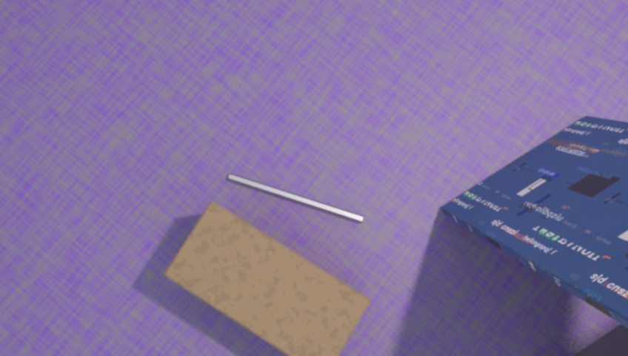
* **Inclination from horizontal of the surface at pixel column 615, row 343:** 90 degrees
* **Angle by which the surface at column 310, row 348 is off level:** 0 degrees
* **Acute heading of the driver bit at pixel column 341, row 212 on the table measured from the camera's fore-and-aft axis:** 69 degrees
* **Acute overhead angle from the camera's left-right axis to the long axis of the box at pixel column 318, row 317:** 32 degrees
